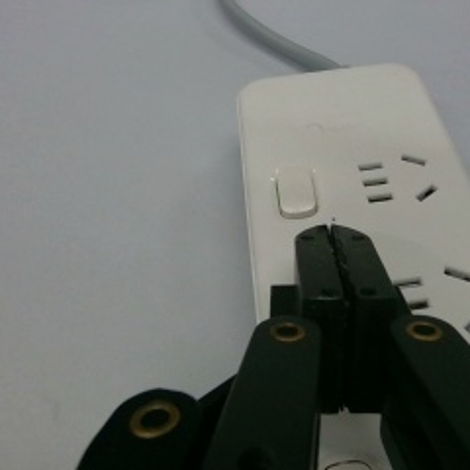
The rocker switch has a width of 11 millimetres.
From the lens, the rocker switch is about 130 millimetres away.
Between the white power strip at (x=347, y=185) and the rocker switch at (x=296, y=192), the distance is 16 millimetres.
